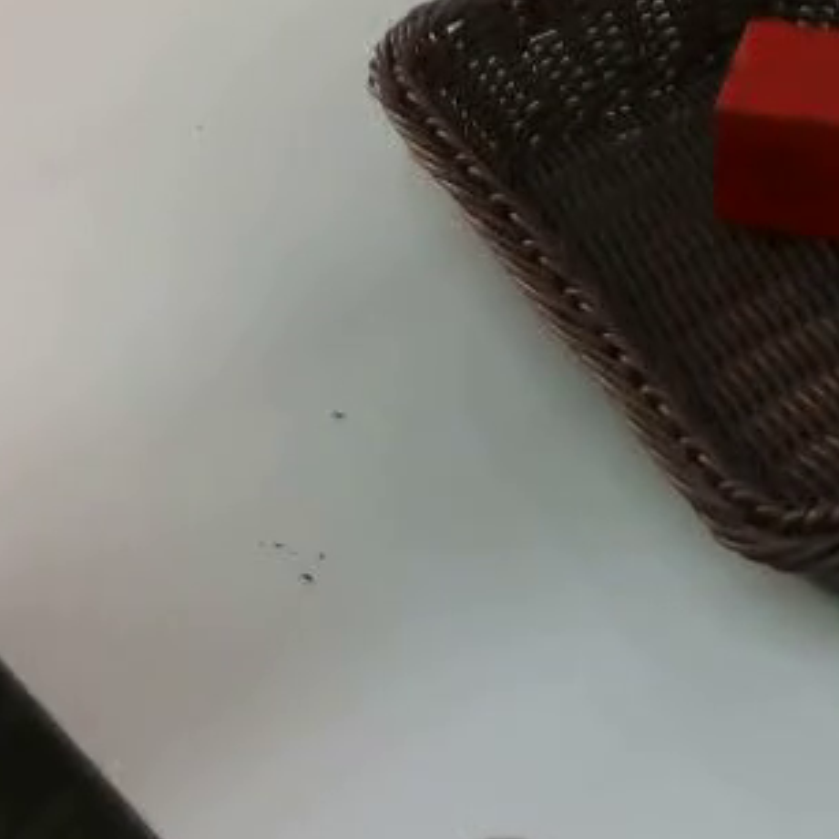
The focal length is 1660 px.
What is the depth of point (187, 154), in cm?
65.6
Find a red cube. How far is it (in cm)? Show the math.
Position in the image: (804, 91)
Opposite edges: (779, 232), (813, 29)
Apparent span = √((813 − 779)² + (232 − 29)²) = 206 px
Physical span ≈ 6.7 cm
Distance = focal length × physical span ÷ apparent span = 1660 × 6.7 ÷ 206 = 54.0 cm
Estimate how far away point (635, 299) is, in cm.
56.0
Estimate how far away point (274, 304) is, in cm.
59.4
